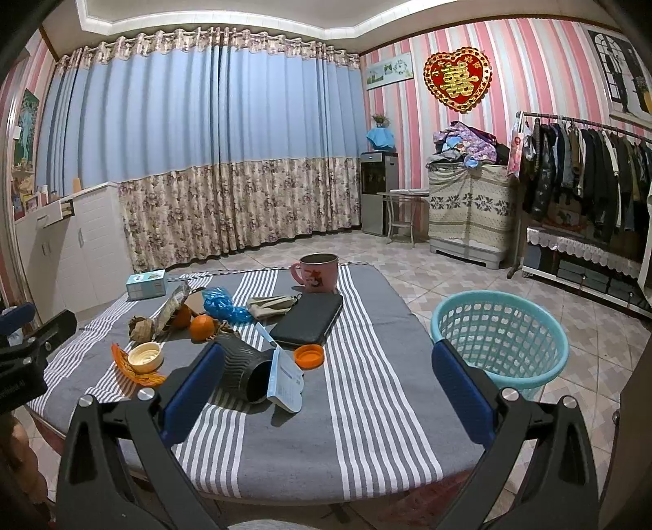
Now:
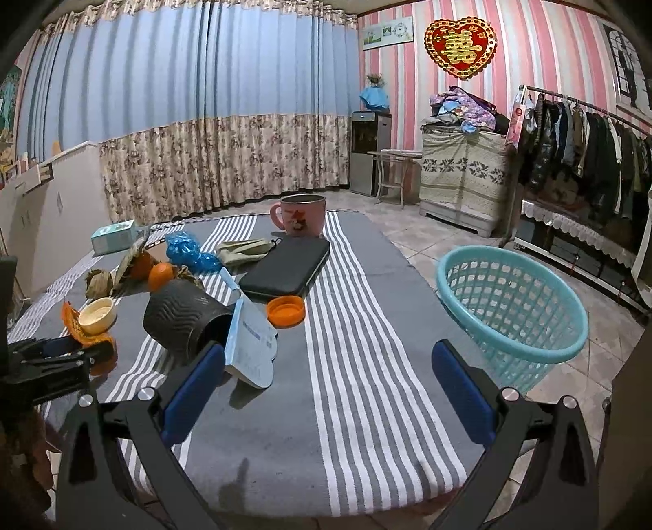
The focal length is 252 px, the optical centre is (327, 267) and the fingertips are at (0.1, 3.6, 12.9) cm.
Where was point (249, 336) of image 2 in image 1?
[285, 376]
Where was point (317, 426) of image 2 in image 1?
[334, 437]
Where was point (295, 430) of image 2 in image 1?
[320, 440]
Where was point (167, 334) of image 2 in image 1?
[223, 376]
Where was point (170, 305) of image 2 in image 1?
[224, 354]
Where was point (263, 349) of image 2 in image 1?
[295, 385]
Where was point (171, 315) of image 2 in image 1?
[225, 361]
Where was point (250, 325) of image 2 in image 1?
[284, 368]
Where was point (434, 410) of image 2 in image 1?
[420, 427]
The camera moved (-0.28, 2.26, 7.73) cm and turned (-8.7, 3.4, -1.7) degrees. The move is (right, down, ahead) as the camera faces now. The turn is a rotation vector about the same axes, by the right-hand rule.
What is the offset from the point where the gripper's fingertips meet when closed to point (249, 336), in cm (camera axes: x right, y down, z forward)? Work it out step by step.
In image 1: (285, 376)
Lens distortion: small
Without the rotation = (285, 376) rotated by (8.7, -3.4, 1.7) degrees = (269, 333)
Parallax in x = 269 - 249 = 20 px
Pixels from centre = 269 - 327 = -58 px
Depth = (focal length * move right - pixels from centre * move ahead) / parallax = (252 * (-0.28) - (-58) * 7.73) / 20 = (-70.56 - (-448.34)) / 20 = 377.78 / 20 = 18.9 cm
Right of the camera ≈ -6.2 cm
Down from the camera ≈ 5.5 cm
From the fingertips = (right, down, depth) - fingertips = (-6.2, 5.5, 18.9) - (0.1, 3.6, 12.9) = (-6.3, 1.9, 6.0) cm
Is that point where the fingertips would close? no
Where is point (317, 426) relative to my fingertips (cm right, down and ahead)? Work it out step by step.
In image 1: (334, 437)
Lens distortion: too large to triangulate
Estimated depth ≈ 14.7 cm
Right of the camera ≈ -0.7 cm
Down from the camera ≈ 10.8 cm
From the fingertips = (right, down, depth) - fingertips = (-0.7, 10.8, 14.7) - (0.1, 3.6, 12.9) = (-0.8, 7.2, 1.8) cm
Is that point where the fingertips would close? no
